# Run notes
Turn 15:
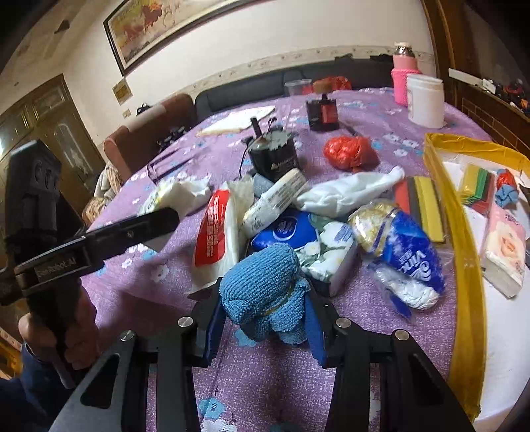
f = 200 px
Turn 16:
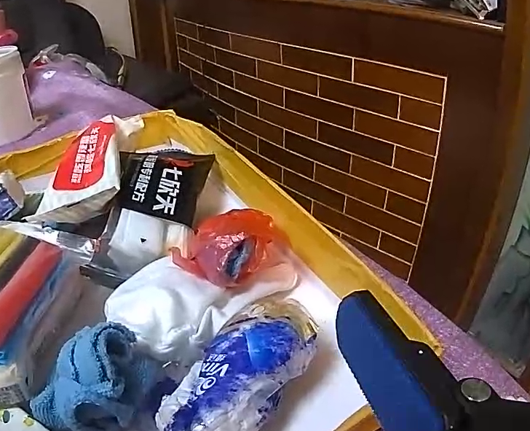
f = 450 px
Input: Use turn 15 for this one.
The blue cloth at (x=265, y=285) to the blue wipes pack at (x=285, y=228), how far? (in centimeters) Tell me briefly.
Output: 7.0 cm or so.
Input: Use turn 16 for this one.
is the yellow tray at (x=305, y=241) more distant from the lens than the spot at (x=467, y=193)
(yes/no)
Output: No.
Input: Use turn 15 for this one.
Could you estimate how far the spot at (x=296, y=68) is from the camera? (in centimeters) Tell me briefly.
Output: 116.1 cm, roughly.
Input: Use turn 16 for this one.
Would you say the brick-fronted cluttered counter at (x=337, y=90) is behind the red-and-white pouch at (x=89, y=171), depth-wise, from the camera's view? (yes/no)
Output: Yes.
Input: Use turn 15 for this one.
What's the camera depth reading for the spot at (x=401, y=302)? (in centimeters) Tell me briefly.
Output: Approximately 10.3 cm.
